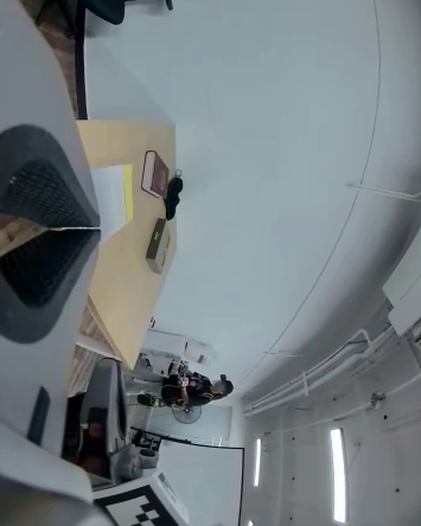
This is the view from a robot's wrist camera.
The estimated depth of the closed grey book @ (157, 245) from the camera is 807 mm.
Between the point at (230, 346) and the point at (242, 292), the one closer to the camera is the point at (242, 292).
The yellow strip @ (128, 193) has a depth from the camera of 486 mm.
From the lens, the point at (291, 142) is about 929 mm away.
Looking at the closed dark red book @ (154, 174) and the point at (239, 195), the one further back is the point at (239, 195).
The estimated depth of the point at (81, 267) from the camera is 77 mm.
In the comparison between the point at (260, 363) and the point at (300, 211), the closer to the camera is the point at (300, 211).
